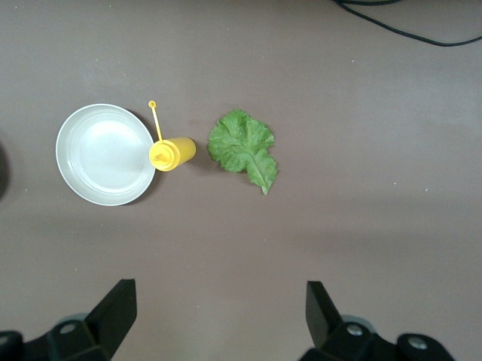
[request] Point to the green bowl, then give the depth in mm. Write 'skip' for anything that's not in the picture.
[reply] skip
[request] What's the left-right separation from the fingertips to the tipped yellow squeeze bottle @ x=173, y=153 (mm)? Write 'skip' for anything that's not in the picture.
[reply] left by 89 millimetres
